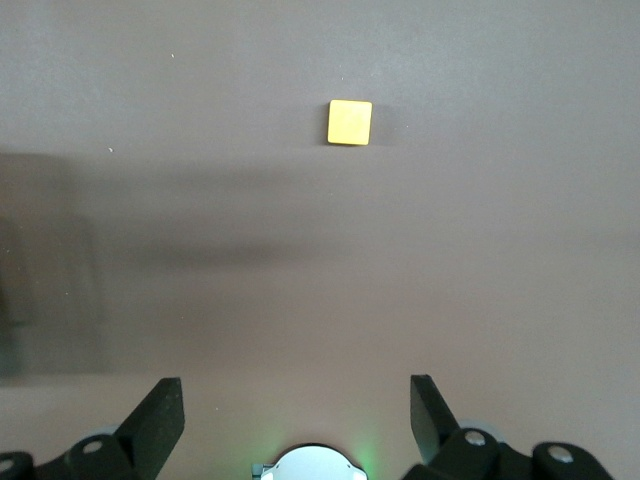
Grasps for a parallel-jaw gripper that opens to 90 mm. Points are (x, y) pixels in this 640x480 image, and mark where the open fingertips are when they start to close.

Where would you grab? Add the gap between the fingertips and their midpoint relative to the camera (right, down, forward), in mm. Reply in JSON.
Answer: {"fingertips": [[320, 120], [375, 124]], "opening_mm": 70, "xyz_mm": [32, -150, 488]}

